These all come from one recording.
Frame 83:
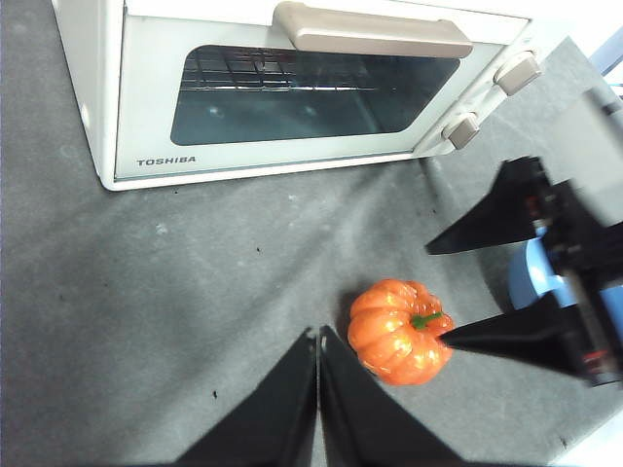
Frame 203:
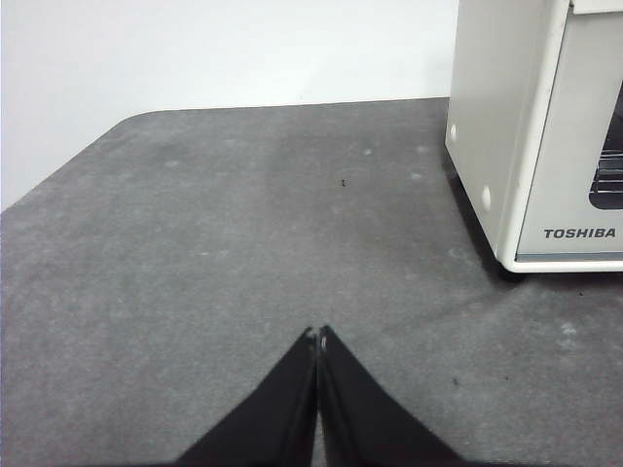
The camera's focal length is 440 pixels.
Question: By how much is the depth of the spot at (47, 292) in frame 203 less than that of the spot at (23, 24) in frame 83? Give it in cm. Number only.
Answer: 5.9

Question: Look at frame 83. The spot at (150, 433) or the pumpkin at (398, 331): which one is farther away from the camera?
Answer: pumpkin at (398, 331)

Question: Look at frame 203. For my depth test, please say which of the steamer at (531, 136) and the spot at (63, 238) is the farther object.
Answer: spot at (63, 238)

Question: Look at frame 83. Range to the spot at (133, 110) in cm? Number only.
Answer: 26.6

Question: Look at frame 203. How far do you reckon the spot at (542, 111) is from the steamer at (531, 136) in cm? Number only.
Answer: 1.5

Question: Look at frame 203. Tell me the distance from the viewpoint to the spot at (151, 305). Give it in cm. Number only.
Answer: 31.7

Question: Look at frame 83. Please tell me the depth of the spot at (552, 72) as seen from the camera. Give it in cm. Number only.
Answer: 79.0

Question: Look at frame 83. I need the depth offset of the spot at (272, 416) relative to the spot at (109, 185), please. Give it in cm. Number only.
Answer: -24.1

